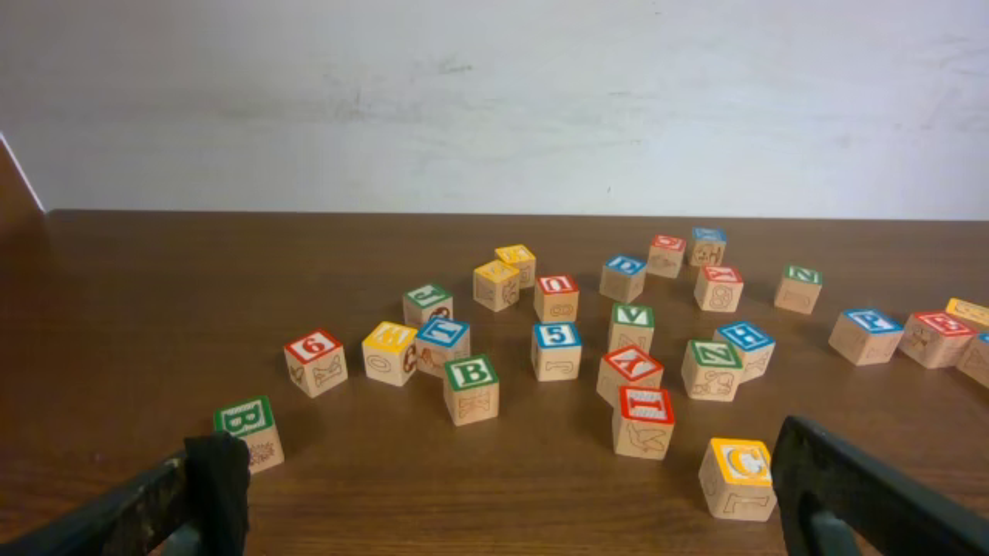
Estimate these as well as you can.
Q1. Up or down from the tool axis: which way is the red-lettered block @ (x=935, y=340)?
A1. Shift down.

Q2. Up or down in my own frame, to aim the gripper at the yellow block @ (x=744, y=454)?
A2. Shift down.

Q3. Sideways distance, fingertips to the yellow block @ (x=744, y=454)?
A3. Around 13.7 cm right.

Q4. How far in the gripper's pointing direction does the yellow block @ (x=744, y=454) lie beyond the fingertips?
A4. 13.3 cm forward.

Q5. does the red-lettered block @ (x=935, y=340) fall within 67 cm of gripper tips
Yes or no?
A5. Yes.

